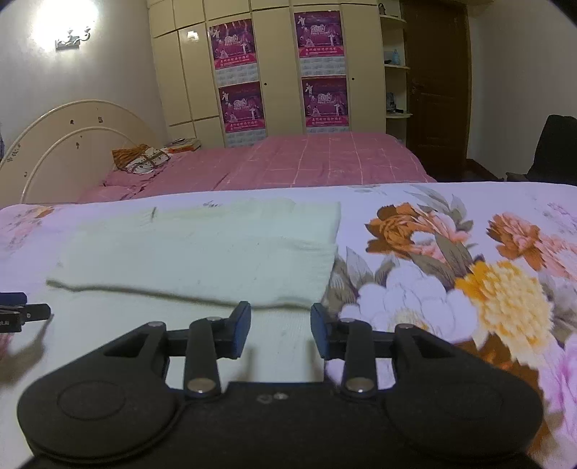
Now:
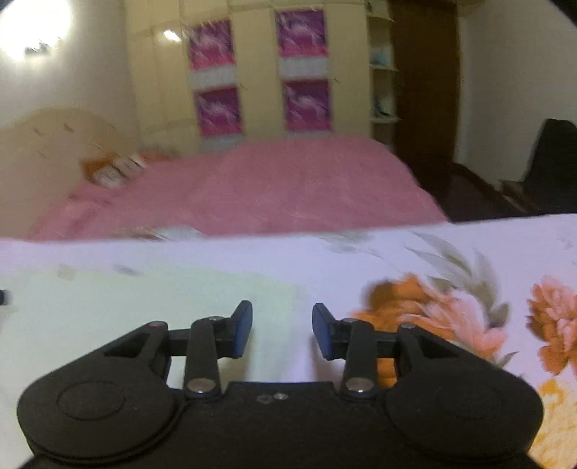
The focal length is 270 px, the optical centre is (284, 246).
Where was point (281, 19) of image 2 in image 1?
[299, 20]
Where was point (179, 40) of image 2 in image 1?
[203, 39]
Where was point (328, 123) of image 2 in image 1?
[344, 119]
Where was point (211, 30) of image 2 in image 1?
[234, 30]
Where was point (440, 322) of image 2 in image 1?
[425, 225]
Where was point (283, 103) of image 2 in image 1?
[303, 100]
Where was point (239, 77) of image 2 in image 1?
[261, 75]
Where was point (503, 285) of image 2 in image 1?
[471, 213]
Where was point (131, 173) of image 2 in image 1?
[161, 163]
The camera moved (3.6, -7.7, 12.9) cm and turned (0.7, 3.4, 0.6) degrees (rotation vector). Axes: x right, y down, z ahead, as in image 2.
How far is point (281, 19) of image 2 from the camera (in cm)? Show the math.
Same point in image 1: (299, 20)
Lens distortion: too large to triangulate
Depth by eye ≈ 152.3 cm
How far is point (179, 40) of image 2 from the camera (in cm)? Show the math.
Same point in image 1: (203, 39)
Lens distortion: too large to triangulate
Depth by eye ≈ 161.4 cm
